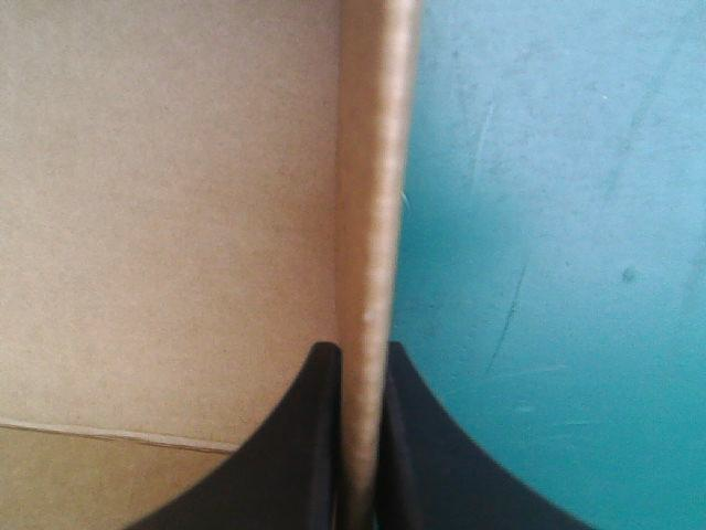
how far is it point (x=515, y=221) to point (x=252, y=449)
I need it in cm. Tell me briefly. They're about 11.8 cm apart.
how far is it point (x=568, y=378) to point (x=107, y=38)
I need it in cm. Tell me briefly. They're about 17.9 cm apart.
how far is it point (x=172, y=400) to point (x=162, y=324)
I need it in cm. Tell me briefly. They're about 2.8 cm apart.
Is the gap between the camera and point (x=172, y=400) smaller than 10 cm? no
Between point (x=252, y=449) and point (x=421, y=162), what's closest to the camera? Tell me briefly. Point (x=252, y=449), by the look of it.
Estimate how far from the lens point (x=107, y=38) is. I need it in cm. Tell me briefly. Close to 16.2 cm.
